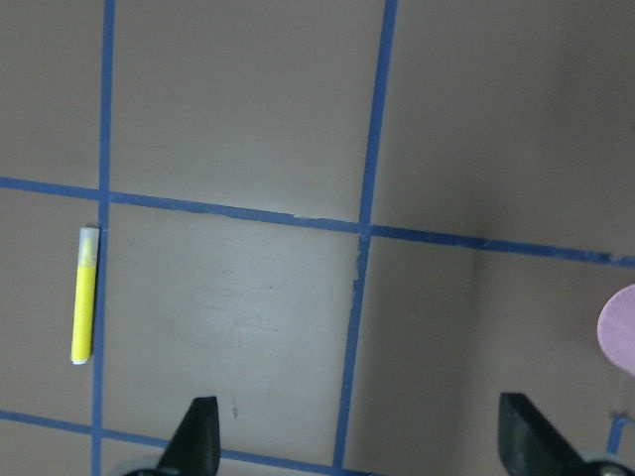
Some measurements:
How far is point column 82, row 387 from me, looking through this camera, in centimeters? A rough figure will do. About 45 centimeters
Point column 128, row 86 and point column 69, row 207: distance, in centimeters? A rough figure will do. About 12 centimeters
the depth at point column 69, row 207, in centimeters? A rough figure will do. About 43 centimeters
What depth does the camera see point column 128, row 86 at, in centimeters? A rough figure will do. About 40 centimeters
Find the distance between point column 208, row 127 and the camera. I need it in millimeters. About 402 millimeters
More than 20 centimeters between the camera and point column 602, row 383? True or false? True
